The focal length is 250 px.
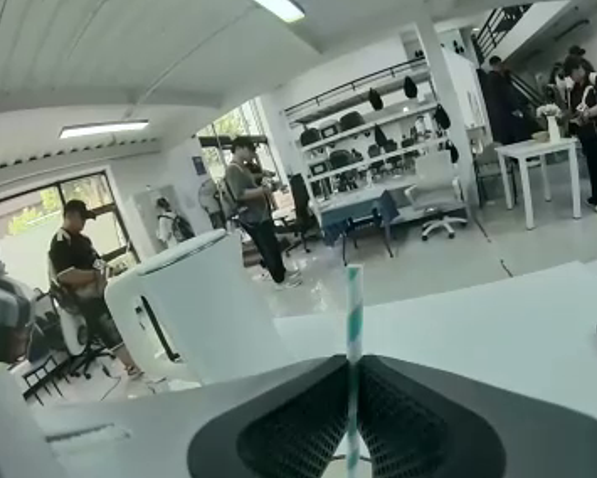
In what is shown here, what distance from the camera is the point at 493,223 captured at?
2.110m

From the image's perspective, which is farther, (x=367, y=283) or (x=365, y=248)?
(x=365, y=248)

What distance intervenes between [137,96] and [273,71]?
77.06 inches

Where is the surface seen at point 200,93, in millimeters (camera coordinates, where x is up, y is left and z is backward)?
(2268, 1632, -3774)

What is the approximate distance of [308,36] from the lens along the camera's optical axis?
2.912 meters

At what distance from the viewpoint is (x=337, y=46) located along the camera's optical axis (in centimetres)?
304.7

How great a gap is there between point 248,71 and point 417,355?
425.7 centimetres

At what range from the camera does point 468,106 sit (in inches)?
153.92

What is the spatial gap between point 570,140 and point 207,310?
270.8 centimetres

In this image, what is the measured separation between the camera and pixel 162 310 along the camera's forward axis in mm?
323

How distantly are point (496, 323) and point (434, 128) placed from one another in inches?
124.85

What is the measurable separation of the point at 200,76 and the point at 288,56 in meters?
1.276

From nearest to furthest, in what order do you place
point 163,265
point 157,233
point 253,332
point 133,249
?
point 163,265, point 253,332, point 157,233, point 133,249

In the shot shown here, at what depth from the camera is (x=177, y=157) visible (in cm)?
511.3

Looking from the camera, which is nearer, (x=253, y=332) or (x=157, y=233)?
(x=253, y=332)

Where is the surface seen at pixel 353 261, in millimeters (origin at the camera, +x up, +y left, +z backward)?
(-251, -598, -2738)

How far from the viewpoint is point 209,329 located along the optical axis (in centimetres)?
31.8

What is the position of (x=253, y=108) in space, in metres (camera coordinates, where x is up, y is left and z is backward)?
(2.650, 1.012, -5.014)

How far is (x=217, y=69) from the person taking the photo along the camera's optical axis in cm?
319.7

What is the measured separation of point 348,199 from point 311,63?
2.290 meters

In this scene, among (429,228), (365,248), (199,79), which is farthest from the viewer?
(199,79)

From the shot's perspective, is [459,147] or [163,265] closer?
[163,265]

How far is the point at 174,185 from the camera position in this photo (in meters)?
5.035
